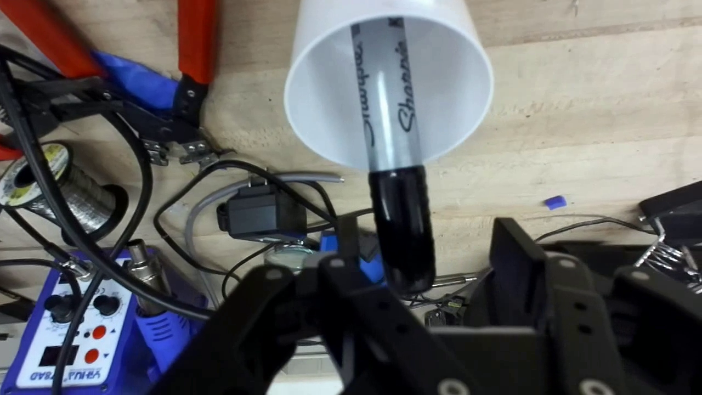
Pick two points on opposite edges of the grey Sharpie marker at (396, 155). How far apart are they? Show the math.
Physical size ≈ 2.0 cm
Edges: (368, 160), (420, 152)
Apparent size = sqrt((420 - 368)^2 + (160 - 152)^2) = 53 px
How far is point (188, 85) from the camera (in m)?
0.224
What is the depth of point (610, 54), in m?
0.224
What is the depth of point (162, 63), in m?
0.223
